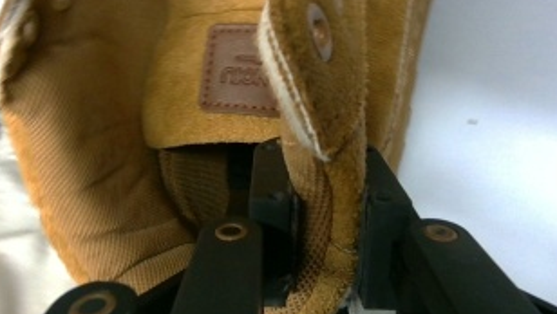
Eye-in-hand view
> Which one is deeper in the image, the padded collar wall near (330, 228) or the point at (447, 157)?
point at (447, 157)
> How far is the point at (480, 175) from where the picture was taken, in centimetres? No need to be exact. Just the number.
21
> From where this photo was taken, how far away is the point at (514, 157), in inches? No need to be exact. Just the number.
8
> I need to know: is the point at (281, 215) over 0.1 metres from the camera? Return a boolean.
false
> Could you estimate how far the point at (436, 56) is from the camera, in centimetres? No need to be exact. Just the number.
20
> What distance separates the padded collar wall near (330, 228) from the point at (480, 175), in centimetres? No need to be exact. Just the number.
16
